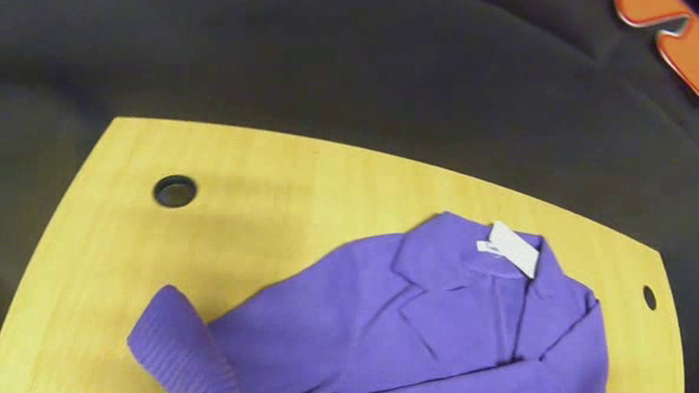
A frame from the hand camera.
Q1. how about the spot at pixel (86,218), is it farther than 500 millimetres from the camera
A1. No.

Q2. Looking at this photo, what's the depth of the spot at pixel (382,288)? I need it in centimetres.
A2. Around 39.9 centimetres.

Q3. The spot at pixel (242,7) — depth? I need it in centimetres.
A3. Around 30.0 centimetres.

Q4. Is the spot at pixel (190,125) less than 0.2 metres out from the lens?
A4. No.

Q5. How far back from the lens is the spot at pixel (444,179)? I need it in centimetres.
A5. Around 53.1 centimetres.

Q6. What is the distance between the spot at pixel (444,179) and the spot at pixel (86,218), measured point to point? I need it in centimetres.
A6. Around 47.1 centimetres.

